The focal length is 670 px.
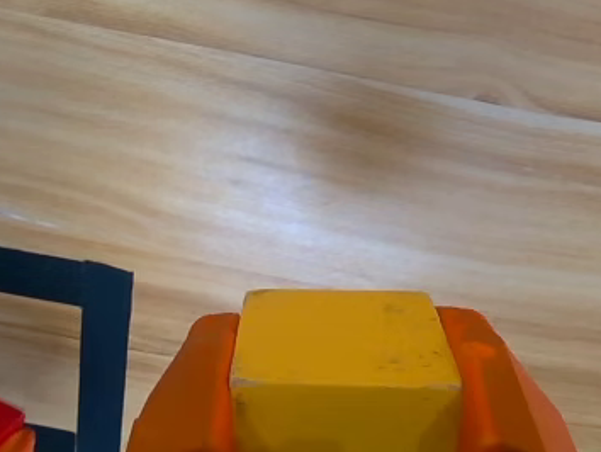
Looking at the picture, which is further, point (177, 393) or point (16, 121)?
point (16, 121)

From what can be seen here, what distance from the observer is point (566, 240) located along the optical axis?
0.242 metres

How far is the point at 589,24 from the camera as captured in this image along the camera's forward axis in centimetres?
22.0

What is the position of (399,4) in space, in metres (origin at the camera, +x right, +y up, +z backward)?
(0.032, 0.072, -0.224)

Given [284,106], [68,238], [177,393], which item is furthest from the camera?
[68,238]

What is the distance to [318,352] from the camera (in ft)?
0.395

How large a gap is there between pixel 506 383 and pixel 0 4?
211 millimetres

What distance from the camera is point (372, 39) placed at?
0.228m

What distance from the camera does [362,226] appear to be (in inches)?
9.75

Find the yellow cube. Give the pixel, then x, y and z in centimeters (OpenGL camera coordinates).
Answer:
(345, 367), at (0.8, -2.5, -11.6)

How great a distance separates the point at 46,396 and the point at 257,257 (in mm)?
115

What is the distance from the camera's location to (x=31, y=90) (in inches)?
9.58

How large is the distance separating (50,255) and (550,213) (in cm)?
19.1

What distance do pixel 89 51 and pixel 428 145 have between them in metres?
0.122

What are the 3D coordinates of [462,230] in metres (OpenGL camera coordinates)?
(0.060, -0.002, -0.245)

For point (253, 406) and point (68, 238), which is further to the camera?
point (68, 238)

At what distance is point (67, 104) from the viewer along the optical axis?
24.4cm

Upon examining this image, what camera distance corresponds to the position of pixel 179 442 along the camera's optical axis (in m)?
0.100
